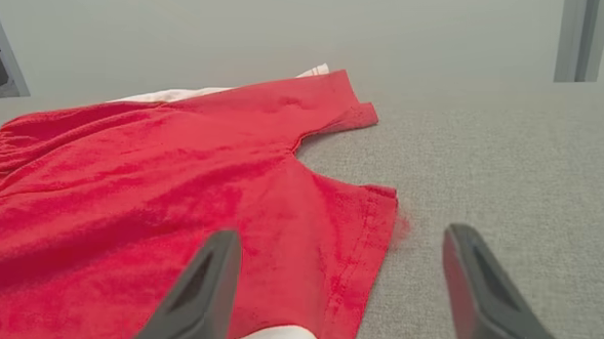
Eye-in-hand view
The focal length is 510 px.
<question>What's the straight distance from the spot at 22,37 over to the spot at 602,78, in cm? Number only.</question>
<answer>100.3</answer>
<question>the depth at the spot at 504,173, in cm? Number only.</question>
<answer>33.2</answer>
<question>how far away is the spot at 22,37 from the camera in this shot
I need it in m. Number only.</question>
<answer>0.965</answer>
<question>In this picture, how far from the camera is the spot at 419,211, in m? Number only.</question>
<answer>0.304</answer>
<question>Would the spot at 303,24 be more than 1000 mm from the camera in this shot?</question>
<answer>No</answer>
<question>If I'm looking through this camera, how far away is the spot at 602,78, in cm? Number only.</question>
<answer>76.0</answer>
